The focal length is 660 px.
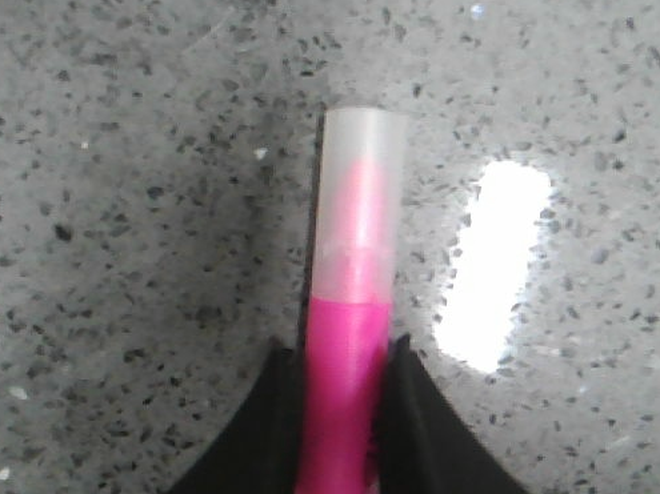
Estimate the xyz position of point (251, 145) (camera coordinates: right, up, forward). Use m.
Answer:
(-0.016, 0.020, 0.131)

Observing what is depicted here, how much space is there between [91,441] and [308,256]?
56 mm

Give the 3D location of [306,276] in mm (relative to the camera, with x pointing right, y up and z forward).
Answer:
(-5, -6, 131)

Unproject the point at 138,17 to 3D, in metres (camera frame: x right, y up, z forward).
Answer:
(-0.038, 0.046, 0.130)

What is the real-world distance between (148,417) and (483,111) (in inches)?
3.53

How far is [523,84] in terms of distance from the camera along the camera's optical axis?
0.426 feet

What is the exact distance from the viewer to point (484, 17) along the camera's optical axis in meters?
0.130

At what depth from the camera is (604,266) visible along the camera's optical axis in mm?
131

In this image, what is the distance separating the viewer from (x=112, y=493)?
13.3cm

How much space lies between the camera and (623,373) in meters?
0.131

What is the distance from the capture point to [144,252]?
131 mm

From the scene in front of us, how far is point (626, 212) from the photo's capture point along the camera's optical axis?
0.428 feet

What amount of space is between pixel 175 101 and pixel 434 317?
0.067m

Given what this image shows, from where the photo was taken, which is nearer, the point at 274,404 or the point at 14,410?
the point at 274,404

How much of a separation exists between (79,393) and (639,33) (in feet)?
0.433

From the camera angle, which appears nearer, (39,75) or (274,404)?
(274,404)

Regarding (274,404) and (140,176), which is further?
(140,176)

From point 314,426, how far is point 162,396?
36mm

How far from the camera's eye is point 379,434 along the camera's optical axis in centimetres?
11.1

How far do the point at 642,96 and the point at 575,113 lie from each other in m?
0.014

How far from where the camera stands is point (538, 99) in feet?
0.426
